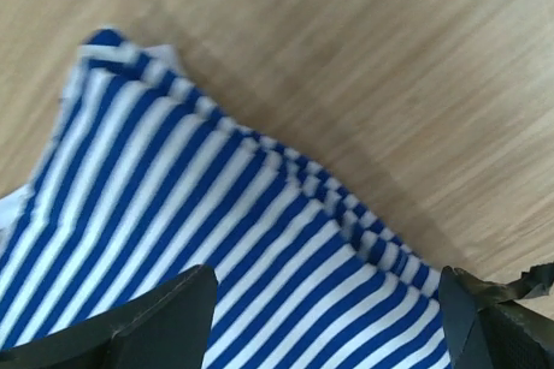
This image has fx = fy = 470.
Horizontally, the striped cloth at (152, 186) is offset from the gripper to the left.
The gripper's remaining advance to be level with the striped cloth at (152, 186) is 1.4 in.
